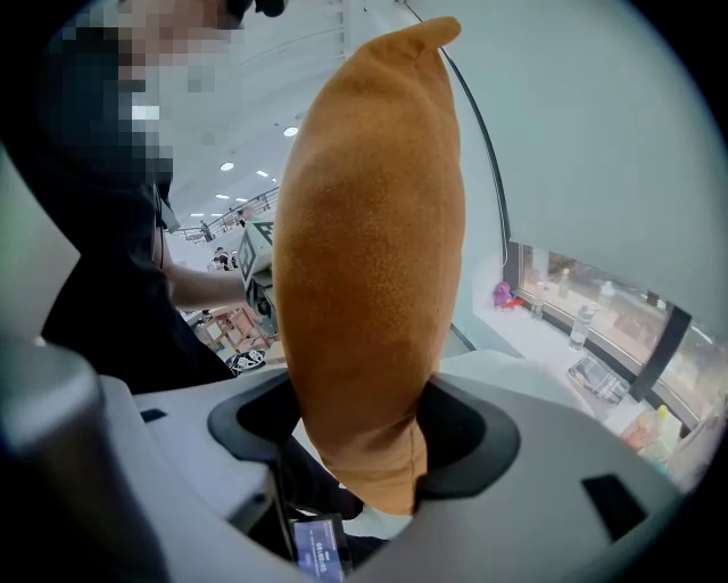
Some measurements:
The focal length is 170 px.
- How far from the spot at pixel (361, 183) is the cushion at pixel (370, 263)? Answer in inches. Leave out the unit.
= 1.2
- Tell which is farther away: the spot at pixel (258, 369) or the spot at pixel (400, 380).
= spot at pixel (258, 369)
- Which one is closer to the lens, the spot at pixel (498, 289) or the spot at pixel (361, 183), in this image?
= spot at pixel (361, 183)
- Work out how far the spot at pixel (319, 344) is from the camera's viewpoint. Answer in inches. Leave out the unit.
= 3.0
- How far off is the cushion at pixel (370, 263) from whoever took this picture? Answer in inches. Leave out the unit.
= 2.5
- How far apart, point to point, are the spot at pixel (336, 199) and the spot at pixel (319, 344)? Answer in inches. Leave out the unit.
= 2.4
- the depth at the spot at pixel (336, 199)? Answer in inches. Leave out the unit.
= 2.4
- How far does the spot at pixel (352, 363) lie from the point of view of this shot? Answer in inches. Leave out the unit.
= 2.9
